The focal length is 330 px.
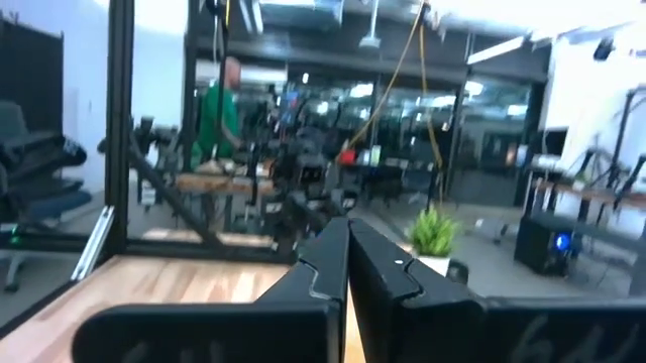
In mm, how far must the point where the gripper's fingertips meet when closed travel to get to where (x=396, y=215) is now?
4125

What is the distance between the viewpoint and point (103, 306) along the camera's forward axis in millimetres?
515

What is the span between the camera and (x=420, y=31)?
4175 millimetres

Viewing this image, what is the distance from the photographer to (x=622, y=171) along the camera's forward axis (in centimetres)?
290.2

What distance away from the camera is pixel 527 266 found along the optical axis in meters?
3.064

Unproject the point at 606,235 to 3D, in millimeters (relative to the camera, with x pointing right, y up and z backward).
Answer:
(2339, -447, -2676)

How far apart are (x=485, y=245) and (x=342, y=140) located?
208.8 cm

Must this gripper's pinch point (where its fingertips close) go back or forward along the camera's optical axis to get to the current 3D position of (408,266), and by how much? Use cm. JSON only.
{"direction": "back", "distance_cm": 3.8}

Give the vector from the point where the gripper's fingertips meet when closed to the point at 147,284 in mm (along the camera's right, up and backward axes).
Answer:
(-324, -169, -482)

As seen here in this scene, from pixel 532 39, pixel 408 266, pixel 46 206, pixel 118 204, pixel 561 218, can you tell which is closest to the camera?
pixel 408 266

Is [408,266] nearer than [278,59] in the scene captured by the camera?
Yes

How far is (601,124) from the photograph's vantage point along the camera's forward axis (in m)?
3.365

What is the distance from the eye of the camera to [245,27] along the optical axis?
404.4 cm

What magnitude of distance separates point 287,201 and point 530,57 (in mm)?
4845

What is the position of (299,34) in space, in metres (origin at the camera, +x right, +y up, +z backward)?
(-0.278, 1.828, -4.099)

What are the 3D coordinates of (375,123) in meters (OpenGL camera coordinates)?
(0.709, 0.752, -4.296)

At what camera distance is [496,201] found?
4431mm

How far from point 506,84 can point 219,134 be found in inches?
146.88

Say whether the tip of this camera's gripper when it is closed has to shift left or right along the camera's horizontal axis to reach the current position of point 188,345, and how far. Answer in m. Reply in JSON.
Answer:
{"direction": "left", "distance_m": 0.024}

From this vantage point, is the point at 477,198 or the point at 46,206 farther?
the point at 477,198

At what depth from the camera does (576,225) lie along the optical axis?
2.898 metres

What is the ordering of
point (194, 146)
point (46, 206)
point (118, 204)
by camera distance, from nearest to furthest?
point (118, 204) < point (46, 206) < point (194, 146)

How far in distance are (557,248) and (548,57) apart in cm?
267.8

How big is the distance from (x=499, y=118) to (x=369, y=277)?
489.0cm

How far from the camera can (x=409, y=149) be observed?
4337mm

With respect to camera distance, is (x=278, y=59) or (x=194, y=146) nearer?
(x=194, y=146)

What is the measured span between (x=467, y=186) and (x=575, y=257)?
1.621 metres
